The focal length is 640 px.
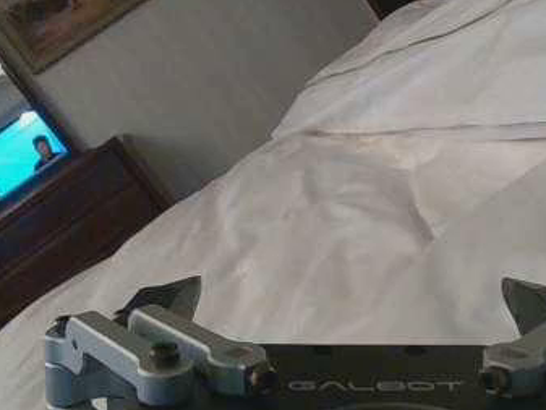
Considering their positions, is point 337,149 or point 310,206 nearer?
point 310,206

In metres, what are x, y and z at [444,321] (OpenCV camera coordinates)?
(0.100, 0.068, 0.369)

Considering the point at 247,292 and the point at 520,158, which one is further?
the point at 247,292

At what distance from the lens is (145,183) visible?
3051 mm

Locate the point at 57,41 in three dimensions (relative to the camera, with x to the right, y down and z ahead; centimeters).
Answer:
(-113.2, -86.7, 336.9)

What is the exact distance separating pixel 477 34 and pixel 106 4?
3156mm

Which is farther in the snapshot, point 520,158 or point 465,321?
point 520,158

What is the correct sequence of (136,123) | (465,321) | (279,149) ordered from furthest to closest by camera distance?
(136,123)
(279,149)
(465,321)

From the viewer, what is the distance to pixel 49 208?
299.2 centimetres

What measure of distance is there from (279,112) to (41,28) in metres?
1.337

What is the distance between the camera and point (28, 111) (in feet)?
11.088

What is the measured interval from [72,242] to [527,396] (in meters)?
3.067

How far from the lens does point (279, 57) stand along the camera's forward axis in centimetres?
355.3

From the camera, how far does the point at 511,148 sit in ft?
1.804

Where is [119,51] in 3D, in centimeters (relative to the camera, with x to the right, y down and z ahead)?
(-82.5, -83.2, 342.7)

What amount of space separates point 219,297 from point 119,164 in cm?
241.6

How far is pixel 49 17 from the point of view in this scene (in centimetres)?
334.6

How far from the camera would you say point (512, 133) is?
20.69 inches

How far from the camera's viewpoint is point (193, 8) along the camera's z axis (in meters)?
3.450

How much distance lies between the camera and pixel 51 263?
9.952ft

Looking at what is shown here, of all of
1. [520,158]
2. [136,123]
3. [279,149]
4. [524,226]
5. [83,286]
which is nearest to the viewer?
[524,226]

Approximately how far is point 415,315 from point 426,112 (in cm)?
33.9

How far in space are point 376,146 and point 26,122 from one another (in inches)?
113.58
